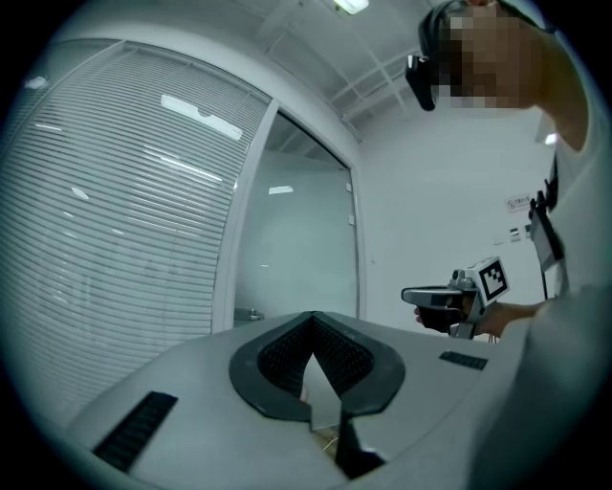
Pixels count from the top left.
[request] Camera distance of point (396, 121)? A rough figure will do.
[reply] I'd say 152 cm.
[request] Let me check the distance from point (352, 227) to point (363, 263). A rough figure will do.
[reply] Estimated: 36 cm.
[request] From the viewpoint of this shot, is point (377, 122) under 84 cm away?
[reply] No
